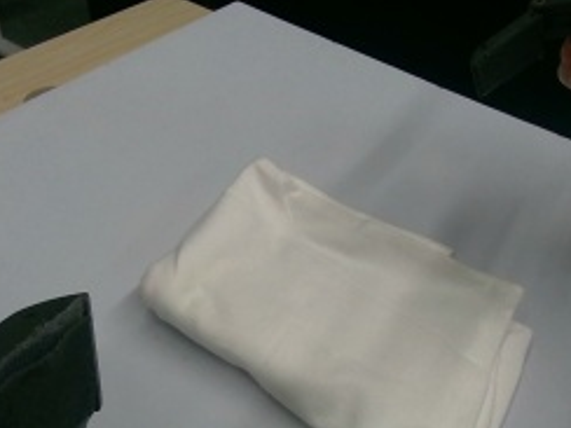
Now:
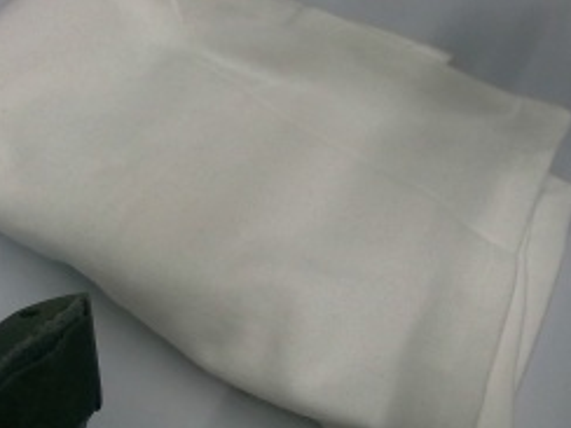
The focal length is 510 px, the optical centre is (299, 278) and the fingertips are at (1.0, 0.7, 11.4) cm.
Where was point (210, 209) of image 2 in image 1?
[318, 340]
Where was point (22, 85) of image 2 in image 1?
[217, 266]
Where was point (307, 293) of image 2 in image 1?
[369, 389]
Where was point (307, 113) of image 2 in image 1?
[368, 282]
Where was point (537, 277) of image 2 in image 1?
[502, 385]
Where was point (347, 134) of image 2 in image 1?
[390, 296]
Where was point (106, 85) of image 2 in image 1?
[258, 265]
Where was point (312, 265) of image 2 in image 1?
[372, 374]
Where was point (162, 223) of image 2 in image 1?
[295, 348]
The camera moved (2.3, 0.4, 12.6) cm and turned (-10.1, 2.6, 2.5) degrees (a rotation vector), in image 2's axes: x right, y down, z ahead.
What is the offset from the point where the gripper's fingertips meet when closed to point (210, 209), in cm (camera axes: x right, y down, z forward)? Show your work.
In image 1: (318, 340)
Lens distortion: small
Without the rotation = (318, 340) rotated by (10.1, -2.6, -2.5) degrees = (295, 249)
Parallax in x = 295 - 210 = 85 px
Pixels from centre = 295 - 299 = -4 px
Depth = (focal length × move right - pixels from centre × move ahead) / parallax = (510 × 2.3 - (-4) × 12.6) / 85 = (1173 - (-50.4)) / 85 = 1223.4 / 85 = 14.4 cm
Right of the camera = (x - centre x) × depth / focal length = (210 - 299) × 14.4 / 510 = -2.5 cm
Down from the camera = (y - centre y) × depth / focal length = (209 - 278) × 14.4 / 510 = -1.9 cm
Offset = (right, down, depth) - fingertips = (-2.5, -1.9, 14.4) - (1.0, 0.7, 11.4) = (-3.5, -2.6, 3.0) cm
Would closing now pinch that exact spot? no
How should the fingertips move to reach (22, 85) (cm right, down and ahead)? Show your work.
In image 1: (217, 266)
Lens distortion: small
Without the rotation = (217, 266) rotated by (10.1, -2.6, -2.5) degrees = (189, 178)
Parallax in x = 189 - 22 = 167 px
Pixels from centre = 189 - 299 = -110 px
Depth = (focal length × move right - pixels from centre × move ahead) / parallax = (510 × 2.3 - (-110) × 12.6) / 167 = (1173 - (-1386)) / 167 = 2559 / 167 = 15.3 cm
Right of the camera = (x - centre x) × depth / focal length = (22 - 299) × 15.3 / 510 = -8.3 cm
Down from the camera = (y - centre y) × depth / focal length = (85 - 278) × 15.3 / 510 = -5.8 cm
Offset = (right, down, depth) - fingertips = (-8.3, -5.8, 15.3) - (1.0, 0.7, 11.4) = (-9.3, -6.5, 3.9) cm
Would closing now pinch that exact spot? no
